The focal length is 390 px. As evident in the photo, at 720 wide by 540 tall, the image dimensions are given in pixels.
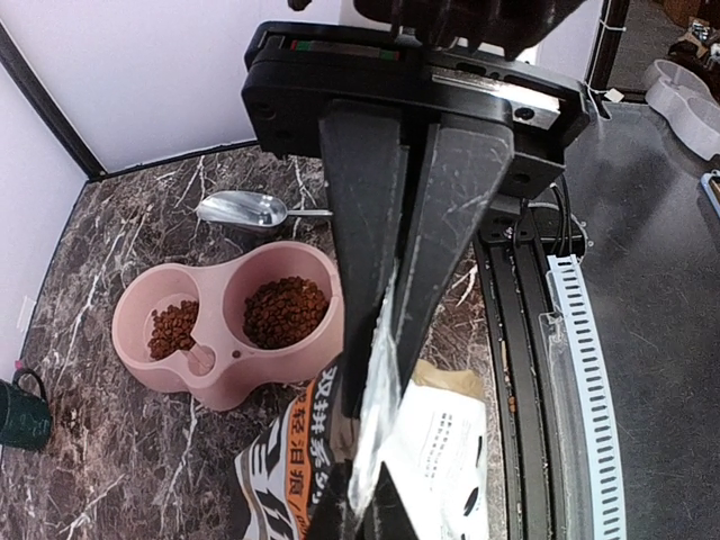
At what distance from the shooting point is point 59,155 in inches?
24.09

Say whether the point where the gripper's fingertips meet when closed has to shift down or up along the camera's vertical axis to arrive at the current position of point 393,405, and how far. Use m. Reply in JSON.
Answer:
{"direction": "up", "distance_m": 0.023}

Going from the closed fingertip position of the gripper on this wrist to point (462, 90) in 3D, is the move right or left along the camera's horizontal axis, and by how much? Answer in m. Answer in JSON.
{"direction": "right", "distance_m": 0.026}

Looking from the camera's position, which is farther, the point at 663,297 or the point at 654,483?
the point at 663,297

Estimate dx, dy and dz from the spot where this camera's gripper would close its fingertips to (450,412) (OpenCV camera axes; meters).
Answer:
(0.043, 0.010, 0.071)

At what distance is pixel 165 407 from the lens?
402 mm

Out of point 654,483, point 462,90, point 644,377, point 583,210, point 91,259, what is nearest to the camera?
point 462,90

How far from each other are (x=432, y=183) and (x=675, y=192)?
23.65 inches

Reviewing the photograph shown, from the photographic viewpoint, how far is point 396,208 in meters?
0.088

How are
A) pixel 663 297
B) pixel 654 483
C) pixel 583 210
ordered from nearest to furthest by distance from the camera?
pixel 654 483 < pixel 663 297 < pixel 583 210

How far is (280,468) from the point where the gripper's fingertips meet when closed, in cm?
6.8

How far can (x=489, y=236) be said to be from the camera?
441 millimetres

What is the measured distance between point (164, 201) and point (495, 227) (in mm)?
501

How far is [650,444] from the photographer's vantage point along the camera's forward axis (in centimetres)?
29.1

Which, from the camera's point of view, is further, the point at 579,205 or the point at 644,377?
the point at 579,205

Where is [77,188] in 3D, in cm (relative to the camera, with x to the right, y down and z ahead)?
(-58.4, -17.7, 67.0)

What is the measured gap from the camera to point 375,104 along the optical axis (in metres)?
0.088

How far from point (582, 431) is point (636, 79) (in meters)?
0.688

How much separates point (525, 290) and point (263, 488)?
0.353 m

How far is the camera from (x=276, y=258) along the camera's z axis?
43.7 centimetres

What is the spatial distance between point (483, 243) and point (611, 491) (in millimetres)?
318

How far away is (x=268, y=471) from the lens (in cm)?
15.5

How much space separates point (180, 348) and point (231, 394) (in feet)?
0.301

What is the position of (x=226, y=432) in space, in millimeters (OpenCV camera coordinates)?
(-134, 174, 379)

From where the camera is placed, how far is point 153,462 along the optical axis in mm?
368

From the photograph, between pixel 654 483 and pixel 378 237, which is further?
pixel 654 483

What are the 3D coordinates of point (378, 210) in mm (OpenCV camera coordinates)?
(6, -14, 88)
